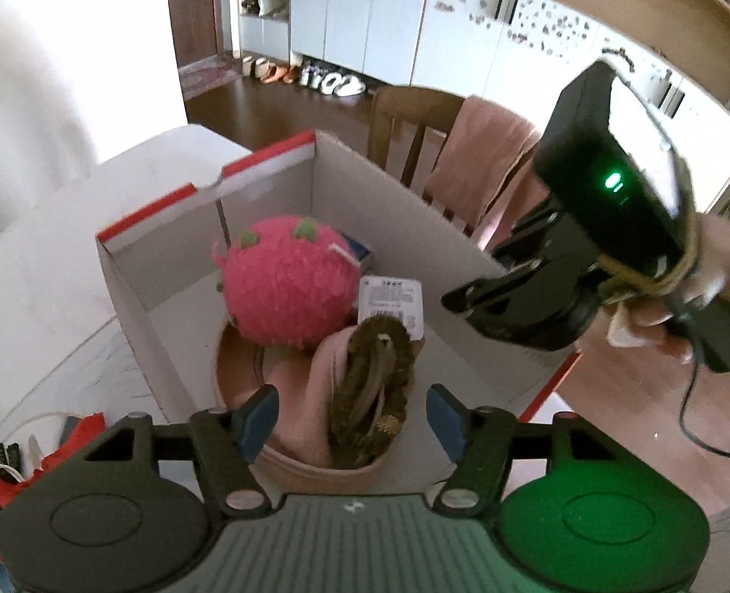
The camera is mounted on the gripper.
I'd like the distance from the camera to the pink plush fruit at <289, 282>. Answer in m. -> 0.211
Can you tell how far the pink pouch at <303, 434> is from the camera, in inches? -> 7.9
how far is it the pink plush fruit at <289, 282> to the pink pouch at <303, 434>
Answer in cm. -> 8.9
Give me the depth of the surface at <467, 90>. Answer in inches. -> 61.0
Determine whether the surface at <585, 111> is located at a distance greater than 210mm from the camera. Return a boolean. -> False
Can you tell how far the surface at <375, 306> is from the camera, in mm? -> 246
